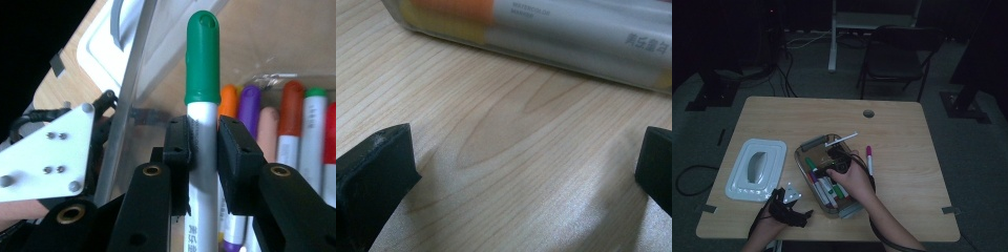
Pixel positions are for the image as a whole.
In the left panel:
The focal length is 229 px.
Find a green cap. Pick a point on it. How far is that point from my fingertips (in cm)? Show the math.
Where the fingertips would meet: at (198, 139), depth ≈ 11.2 cm
Green cap: at (202, 58), depth ≈ 10.1 cm
Ahead = object depth - fingertip depth = 10.1 - 11.2 = -1.1 cm
Right of the fingertips ≈ 0.1 cm
Down from the fingertips ≈ -3.6 cm
Distance = sqrt(ahead^2 + right^2 + down^2) = sqrt((-1.1)^2 + 0.1^2 + (-3.6)^2) = 3.8 cm
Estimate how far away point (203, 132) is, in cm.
10.1
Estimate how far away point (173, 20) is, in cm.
28.4
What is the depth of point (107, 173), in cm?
11.7
